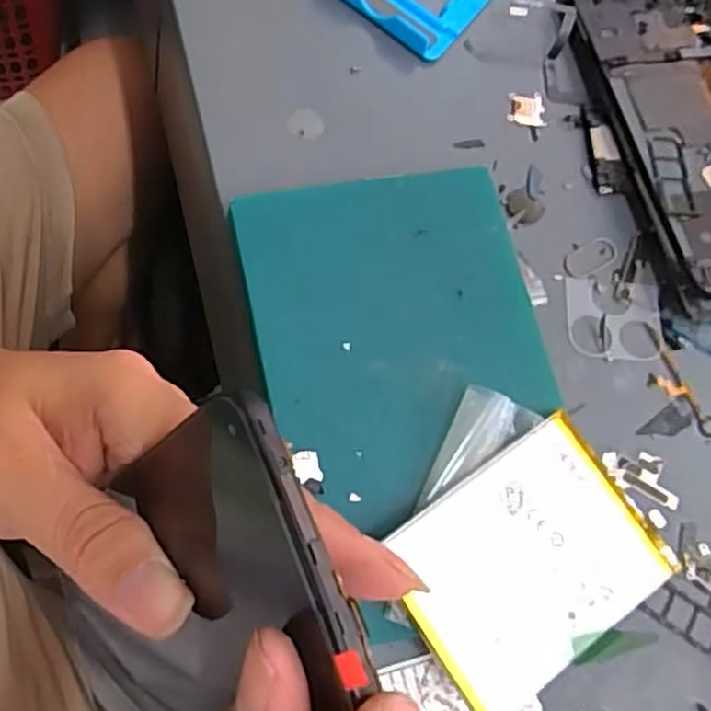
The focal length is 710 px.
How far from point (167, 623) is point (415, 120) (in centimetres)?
23.5

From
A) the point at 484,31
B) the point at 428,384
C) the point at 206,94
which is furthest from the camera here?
the point at 484,31

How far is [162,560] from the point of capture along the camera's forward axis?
179mm

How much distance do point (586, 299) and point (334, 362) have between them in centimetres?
11.7

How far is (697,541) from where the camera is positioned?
0.31 metres

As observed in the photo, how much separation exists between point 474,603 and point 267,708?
12.9cm

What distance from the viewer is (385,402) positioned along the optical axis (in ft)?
0.87

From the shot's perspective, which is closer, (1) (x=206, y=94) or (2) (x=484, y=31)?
(1) (x=206, y=94)

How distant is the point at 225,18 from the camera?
12.35 inches

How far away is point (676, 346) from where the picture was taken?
0.33 metres

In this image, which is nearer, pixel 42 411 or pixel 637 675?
pixel 42 411

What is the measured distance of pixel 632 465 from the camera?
308 mm

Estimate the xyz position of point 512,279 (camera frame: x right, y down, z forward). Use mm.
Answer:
(56, -31, 296)

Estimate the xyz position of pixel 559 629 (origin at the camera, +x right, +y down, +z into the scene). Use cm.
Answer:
(6.2, 8.9, 25.9)

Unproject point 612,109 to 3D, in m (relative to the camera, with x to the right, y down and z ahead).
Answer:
(0.107, -0.110, 0.344)

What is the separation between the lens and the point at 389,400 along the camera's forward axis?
0.27 m

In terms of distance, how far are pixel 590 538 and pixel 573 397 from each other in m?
0.06

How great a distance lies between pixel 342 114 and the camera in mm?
311

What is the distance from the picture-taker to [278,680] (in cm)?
13.4

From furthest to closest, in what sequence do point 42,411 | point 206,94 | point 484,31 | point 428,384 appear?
point 484,31 > point 206,94 > point 428,384 > point 42,411

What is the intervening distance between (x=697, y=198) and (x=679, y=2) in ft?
0.34

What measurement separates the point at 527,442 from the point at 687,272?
4.35 inches

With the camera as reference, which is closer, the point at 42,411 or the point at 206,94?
the point at 42,411
